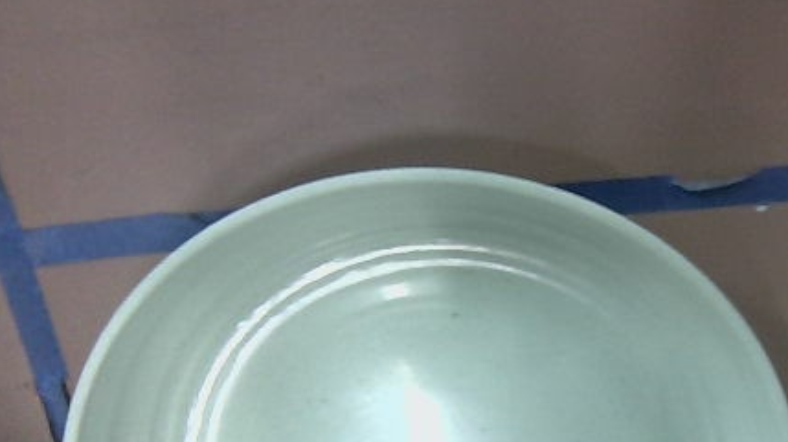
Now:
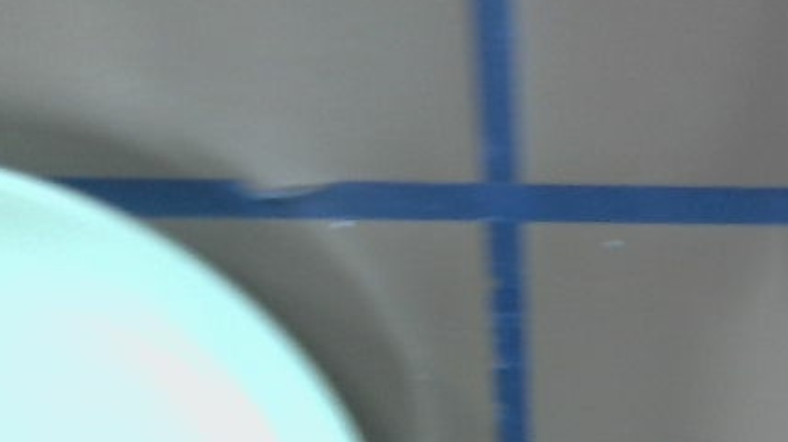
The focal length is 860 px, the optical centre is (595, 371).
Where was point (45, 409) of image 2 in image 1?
[470, 400]
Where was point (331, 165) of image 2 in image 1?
[759, 151]
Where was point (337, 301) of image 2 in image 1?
[746, 281]
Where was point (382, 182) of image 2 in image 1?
out of view
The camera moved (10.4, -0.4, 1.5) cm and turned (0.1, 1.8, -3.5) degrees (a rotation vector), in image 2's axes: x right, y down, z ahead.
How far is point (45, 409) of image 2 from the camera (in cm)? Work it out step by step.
In image 1: (470, 400)
Lens distortion: small
Corrected for the turn = (470, 400) rotated by (-0.1, -1.8, 3.5) degrees = (441, 393)
Parallax in x = 441 - 45 = 396 px
Pixels from centre = 441 - 595 = -154 px
Depth = (focal length × move right - pixels from centre × move ahead) / parallax = (860 × 10.4 - (-154) × 1.5) / 396 = (8944 - (-231)) / 396 = 9175 / 396 = 23.2 cm
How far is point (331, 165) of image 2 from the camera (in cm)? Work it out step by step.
In image 1: (759, 151)
Lens distortion: small
Corrected for the turn = (759, 151) rotated by (-0.1, -1.8, 3.5) degrees = (744, 163)
Parallax in x = 744 - 331 = 413 px
Pixels from centre = 744 - 595 = 149 px
Depth = (focal length × move right - pixels from centre × move ahead) / parallax = (860 × 10.4 - 149 × 1.5) / 413 = (8944 - 223.5) / 413 = 8720.5 / 413 = 21.1 cm
